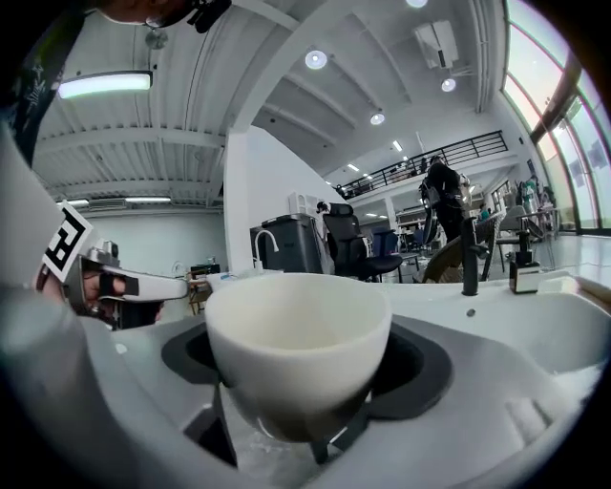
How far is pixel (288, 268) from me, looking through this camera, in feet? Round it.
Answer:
5 feet
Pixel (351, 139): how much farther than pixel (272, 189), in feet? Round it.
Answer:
9 feet
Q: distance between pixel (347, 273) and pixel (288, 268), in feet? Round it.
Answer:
2 feet
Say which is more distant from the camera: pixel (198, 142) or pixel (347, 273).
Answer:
pixel (198, 142)
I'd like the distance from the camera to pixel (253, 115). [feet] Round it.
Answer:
5 feet
